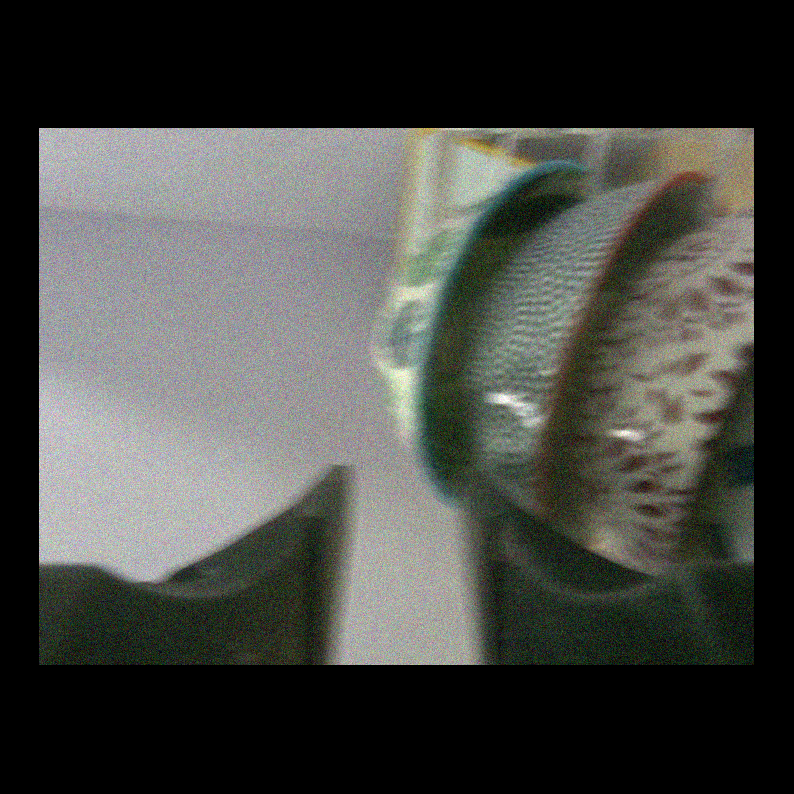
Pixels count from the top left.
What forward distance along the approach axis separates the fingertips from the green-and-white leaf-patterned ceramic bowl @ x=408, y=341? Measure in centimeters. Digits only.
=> 3.6
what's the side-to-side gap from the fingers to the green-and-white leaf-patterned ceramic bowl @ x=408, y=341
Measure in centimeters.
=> right: 0.1
